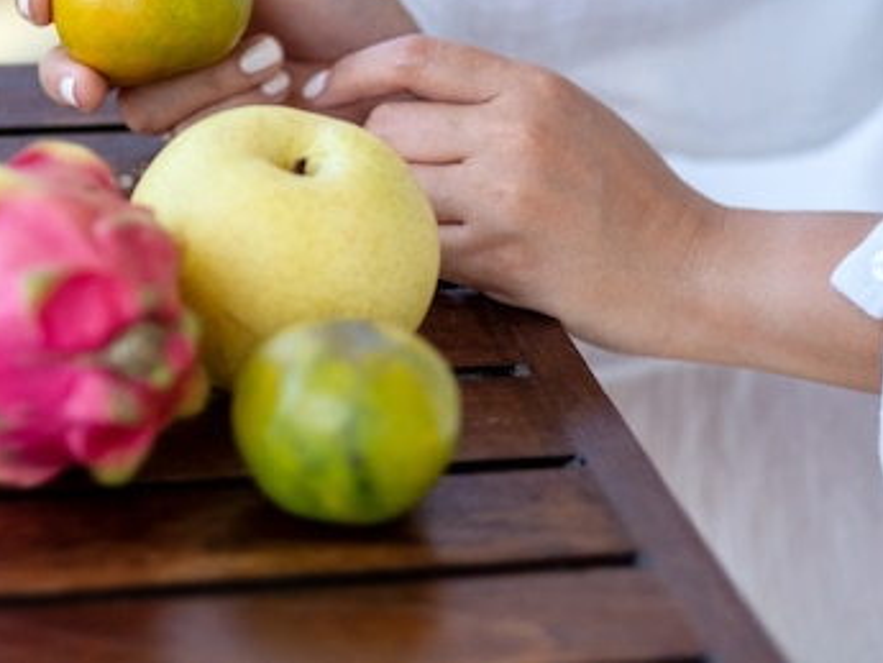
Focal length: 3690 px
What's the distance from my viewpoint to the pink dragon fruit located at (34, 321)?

102.2 cm.

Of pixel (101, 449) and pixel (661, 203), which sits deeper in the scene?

That would be pixel (661, 203).

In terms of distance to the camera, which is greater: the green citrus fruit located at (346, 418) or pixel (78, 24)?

It would be pixel (78, 24).

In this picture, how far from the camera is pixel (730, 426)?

Maybe 152.9 cm.

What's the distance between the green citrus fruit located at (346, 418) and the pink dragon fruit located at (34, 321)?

It's about 9.5 cm.

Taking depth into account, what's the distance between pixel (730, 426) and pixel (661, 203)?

About 23.0 cm apart.

